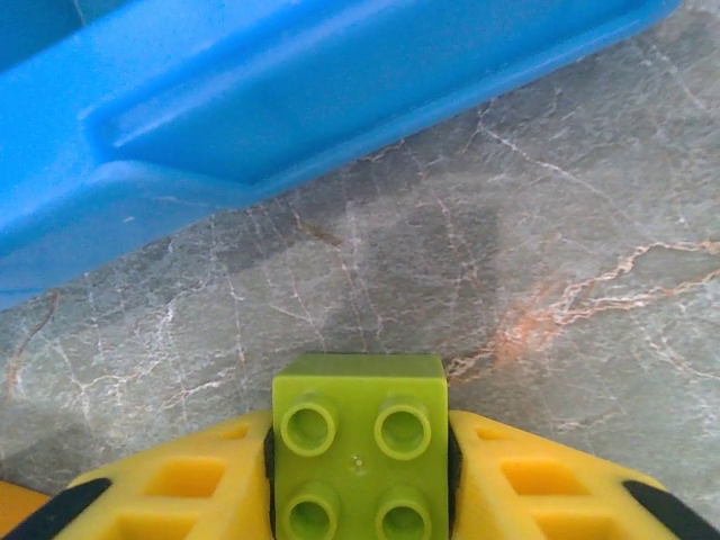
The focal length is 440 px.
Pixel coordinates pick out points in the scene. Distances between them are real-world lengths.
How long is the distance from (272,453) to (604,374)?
0.068 m

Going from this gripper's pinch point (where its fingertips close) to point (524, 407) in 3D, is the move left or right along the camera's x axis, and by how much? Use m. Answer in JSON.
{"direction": "right", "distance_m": 0.034}

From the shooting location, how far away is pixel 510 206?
0.304 ft

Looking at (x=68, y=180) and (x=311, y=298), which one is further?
(x=311, y=298)

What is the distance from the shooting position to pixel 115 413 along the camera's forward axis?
106 mm

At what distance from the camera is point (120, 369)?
10.6cm

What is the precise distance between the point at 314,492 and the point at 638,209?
83 millimetres

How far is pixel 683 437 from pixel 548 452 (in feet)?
0.129

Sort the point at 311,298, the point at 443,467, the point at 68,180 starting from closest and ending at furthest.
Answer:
the point at 68,180 < the point at 443,467 < the point at 311,298

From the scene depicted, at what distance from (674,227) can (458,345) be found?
50 millimetres

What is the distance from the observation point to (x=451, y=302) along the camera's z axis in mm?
95

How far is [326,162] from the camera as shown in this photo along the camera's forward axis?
0.234 feet

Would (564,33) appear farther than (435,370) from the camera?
No

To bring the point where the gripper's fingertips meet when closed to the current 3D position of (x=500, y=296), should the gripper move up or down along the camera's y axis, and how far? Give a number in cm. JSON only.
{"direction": "up", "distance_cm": 2.9}

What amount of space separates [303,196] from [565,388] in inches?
2.75

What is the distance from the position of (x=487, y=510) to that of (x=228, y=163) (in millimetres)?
60

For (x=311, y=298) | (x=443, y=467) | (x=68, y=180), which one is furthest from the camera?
(x=311, y=298)

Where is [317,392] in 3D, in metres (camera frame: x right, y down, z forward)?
(-0.008, 0.023, 0.079)

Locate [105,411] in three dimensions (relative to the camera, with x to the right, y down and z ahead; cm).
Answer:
(-6.4, 3.5, 10.7)

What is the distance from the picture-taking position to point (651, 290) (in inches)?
3.51

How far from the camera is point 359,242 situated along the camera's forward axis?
9.7cm

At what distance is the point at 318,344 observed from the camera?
0.099 meters

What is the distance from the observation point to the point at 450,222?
0.310 feet

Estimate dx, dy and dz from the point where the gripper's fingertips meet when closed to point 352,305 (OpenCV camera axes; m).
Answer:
(-0.003, -0.027, 0.004)

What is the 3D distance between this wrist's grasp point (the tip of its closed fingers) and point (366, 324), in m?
0.023

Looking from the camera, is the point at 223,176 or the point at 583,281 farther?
the point at 583,281

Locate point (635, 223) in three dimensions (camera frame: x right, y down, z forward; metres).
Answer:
(0.055, -0.009, 0.089)
